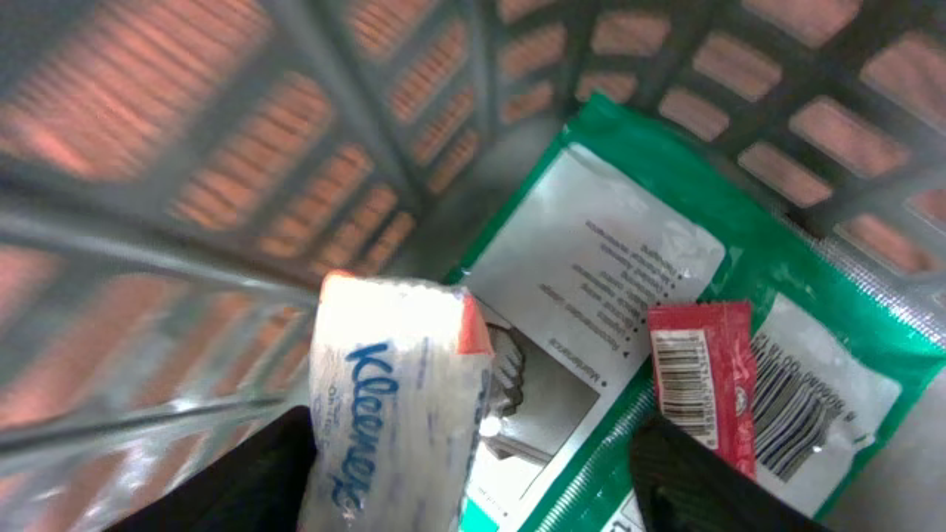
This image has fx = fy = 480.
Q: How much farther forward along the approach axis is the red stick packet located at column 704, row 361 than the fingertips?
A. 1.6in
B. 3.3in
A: A
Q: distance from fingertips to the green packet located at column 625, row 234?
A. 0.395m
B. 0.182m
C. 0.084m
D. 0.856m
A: C
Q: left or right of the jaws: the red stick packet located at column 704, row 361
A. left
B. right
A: B
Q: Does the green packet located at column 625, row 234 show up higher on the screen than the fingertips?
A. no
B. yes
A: B
